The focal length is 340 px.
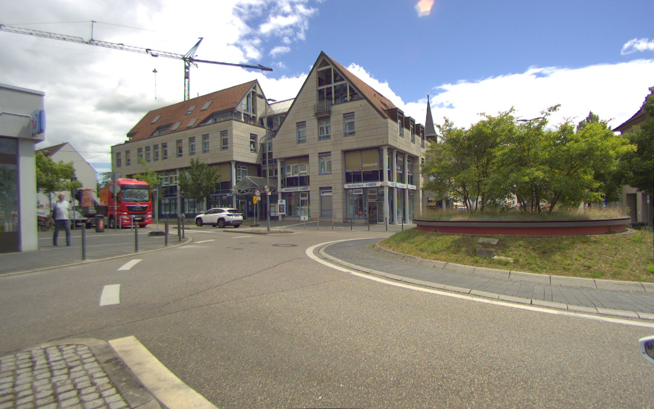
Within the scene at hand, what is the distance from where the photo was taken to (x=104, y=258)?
29.3 feet

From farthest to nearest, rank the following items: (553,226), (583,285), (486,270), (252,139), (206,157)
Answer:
1. (252,139)
2. (206,157)
3. (553,226)
4. (486,270)
5. (583,285)

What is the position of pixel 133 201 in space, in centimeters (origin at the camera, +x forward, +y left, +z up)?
(2650, 1551, 38)

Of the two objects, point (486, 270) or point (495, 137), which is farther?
point (495, 137)

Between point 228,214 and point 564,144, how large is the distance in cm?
2310

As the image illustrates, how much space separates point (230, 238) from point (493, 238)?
10.8 m

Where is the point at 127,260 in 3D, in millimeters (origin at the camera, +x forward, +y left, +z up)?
(8694, 5235, -1333)

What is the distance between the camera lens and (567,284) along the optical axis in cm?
682

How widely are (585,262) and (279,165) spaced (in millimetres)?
34147

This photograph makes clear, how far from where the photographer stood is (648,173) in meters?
24.9

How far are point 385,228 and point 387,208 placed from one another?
22.9ft

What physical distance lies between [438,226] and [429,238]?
0.87 metres

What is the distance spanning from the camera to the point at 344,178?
109ft

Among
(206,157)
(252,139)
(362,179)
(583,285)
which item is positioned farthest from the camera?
(252,139)

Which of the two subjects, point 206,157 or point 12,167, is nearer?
point 12,167

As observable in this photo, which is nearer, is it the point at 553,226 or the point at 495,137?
the point at 553,226

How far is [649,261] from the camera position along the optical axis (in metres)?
7.40

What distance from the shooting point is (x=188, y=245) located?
12.2 meters

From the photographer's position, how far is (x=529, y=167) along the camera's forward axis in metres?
9.38

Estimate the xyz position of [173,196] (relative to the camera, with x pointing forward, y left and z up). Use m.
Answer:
(43.93, 20.48, 1.37)

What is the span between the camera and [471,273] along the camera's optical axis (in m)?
7.79

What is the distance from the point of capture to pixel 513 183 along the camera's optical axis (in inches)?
381

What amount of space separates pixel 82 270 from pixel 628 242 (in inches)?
514
